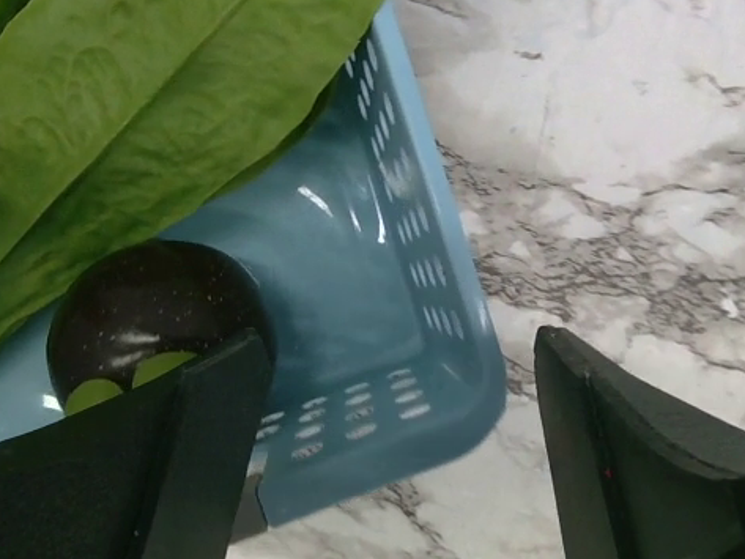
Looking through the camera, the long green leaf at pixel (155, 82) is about 15.1 cm away.
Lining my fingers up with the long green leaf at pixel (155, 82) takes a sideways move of 6.0 cm to the left.
